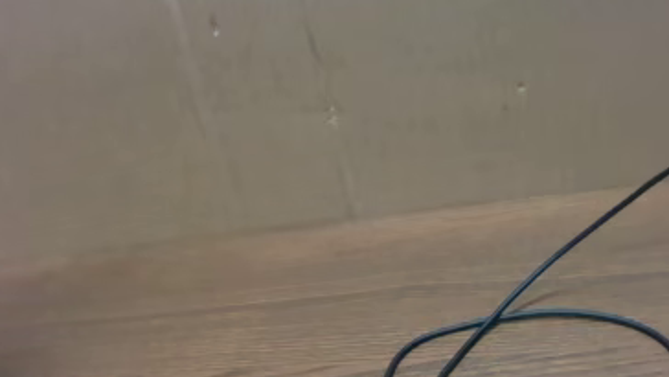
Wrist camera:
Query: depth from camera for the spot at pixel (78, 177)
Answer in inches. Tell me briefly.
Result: Looks like 29.1 in.
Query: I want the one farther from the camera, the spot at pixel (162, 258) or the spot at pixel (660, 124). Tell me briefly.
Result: The farther one is the spot at pixel (162, 258).
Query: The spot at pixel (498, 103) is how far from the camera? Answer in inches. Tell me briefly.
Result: 22.9 in, roughly.
